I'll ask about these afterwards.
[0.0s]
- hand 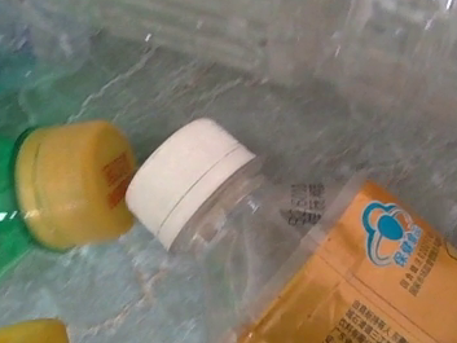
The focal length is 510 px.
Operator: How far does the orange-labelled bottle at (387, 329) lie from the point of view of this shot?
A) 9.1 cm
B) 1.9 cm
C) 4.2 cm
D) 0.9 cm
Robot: A
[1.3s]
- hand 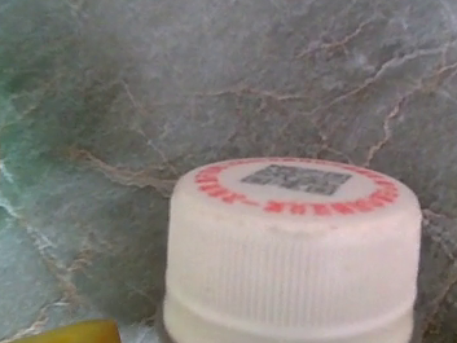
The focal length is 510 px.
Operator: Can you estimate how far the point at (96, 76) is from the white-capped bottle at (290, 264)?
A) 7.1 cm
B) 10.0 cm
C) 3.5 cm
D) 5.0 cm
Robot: D
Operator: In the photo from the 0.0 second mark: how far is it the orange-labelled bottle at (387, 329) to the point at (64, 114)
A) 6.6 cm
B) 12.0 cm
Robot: B
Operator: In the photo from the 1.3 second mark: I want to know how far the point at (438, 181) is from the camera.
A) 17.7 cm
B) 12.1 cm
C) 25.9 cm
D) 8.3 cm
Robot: D
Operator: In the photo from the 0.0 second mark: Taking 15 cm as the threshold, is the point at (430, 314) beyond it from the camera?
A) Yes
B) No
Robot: B
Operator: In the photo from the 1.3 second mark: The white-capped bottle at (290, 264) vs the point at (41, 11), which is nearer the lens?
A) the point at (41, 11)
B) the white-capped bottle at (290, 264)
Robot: B
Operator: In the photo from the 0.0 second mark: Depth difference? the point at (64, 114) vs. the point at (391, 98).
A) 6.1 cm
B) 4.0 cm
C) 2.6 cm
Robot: A
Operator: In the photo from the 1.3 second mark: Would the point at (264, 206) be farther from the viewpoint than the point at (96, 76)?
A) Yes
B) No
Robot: B
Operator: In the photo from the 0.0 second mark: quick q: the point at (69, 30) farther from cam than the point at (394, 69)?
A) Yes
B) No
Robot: A
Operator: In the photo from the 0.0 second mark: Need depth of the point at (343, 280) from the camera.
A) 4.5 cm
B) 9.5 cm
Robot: B
